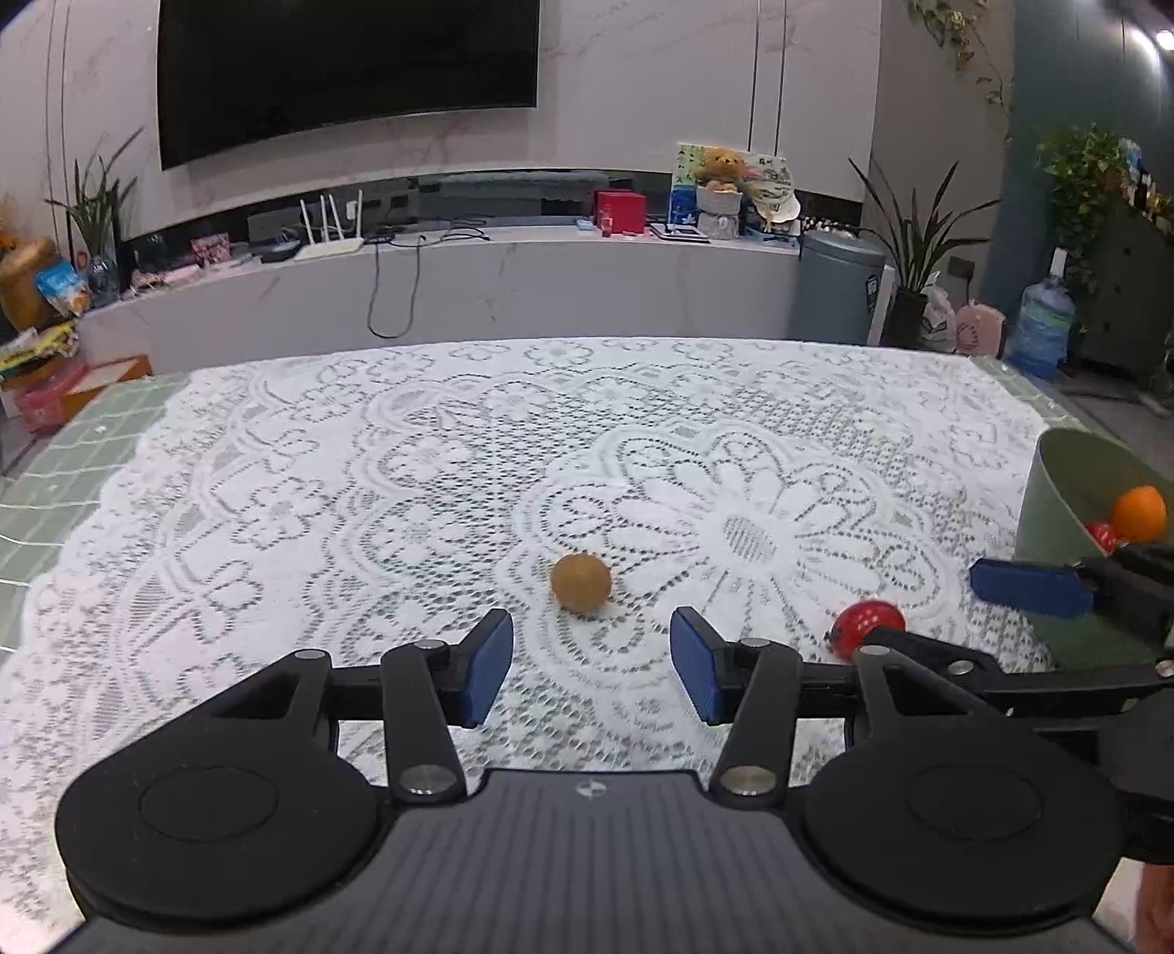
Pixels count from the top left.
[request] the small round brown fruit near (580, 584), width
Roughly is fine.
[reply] 0.03 m
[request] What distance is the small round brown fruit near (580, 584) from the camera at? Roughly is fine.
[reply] 0.24 m
